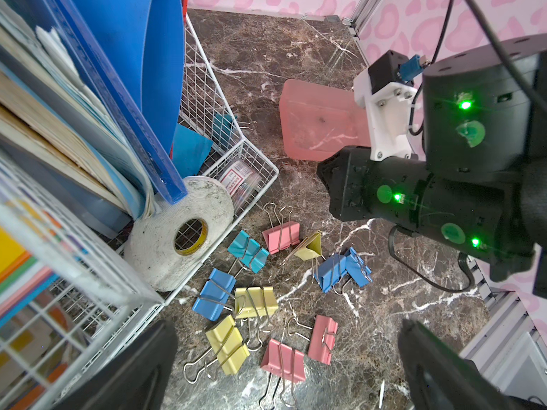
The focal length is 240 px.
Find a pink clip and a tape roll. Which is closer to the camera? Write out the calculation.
Pink clip: pixel (282, 358), depth ≈ 29.3 cm
Tape roll: pixel (165, 259), depth ≈ 22.8 cm
Depths: 22.8 < 29.3
Closer: tape roll
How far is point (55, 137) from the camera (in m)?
0.137
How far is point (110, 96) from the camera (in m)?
0.142
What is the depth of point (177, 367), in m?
0.261
